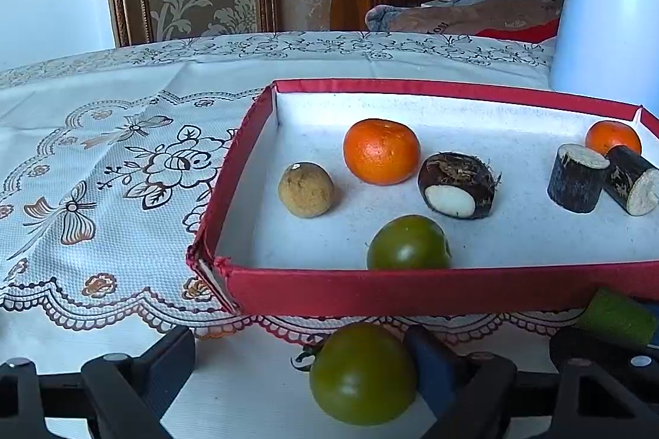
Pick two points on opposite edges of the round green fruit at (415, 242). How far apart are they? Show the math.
Real span ≈ 3.1 cm
Endpoints: (371, 242), (447, 242)
Span in pixels = 447 − 371 = 76 px
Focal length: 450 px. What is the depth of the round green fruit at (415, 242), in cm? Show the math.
Depth = focal length × real span ÷ span in pixels = 450 × 3.1 ÷ 76 = 18.4 cm
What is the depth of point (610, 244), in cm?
20.2
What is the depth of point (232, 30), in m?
0.967
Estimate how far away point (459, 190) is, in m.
0.212
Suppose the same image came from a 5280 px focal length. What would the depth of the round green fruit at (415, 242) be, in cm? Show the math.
Depth = focal length × real span ÷ span in pixels = 5280 × 3.1 ÷ 76 = 215.4 cm
